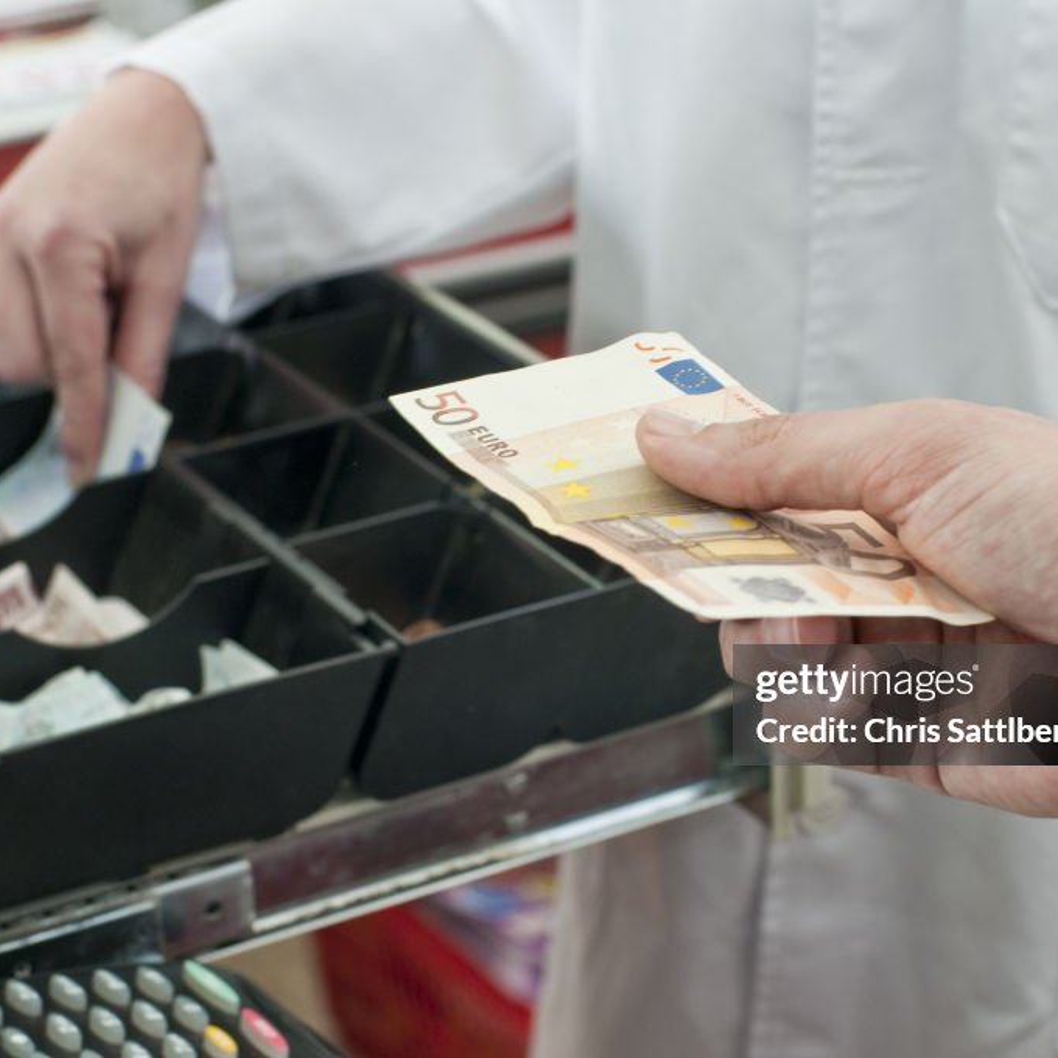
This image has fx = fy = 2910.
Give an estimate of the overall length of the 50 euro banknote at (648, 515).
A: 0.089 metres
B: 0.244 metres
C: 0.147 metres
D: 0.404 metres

C

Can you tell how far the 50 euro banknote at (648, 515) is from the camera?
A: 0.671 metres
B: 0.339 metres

A

